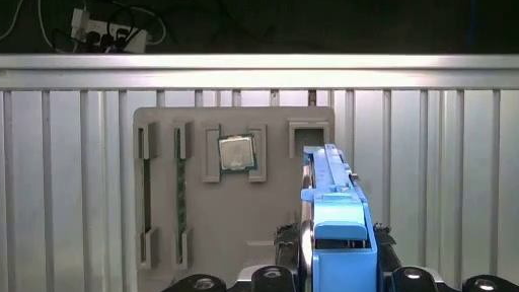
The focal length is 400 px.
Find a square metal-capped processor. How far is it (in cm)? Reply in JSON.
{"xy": [237, 153], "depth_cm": 40.4}
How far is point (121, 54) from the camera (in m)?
0.417
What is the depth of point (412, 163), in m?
0.430
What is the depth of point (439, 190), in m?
0.432
